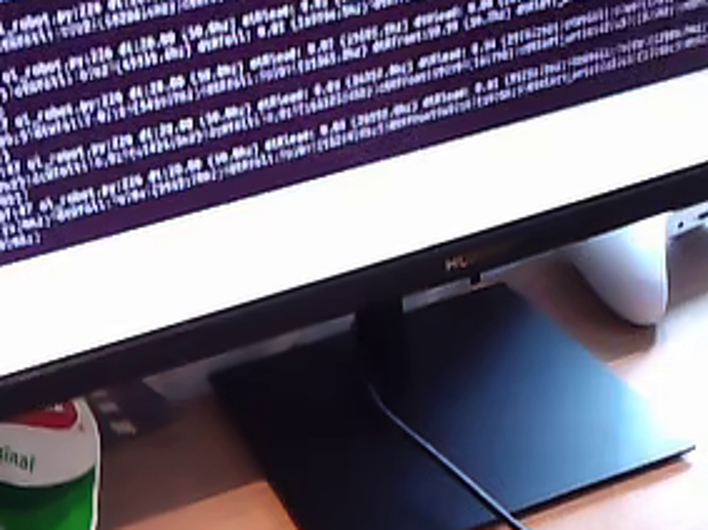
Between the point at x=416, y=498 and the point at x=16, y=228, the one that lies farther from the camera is the point at x=416, y=498.
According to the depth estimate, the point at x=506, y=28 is 0.45 metres from the camera.
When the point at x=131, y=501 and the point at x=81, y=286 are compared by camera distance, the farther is the point at x=131, y=501.
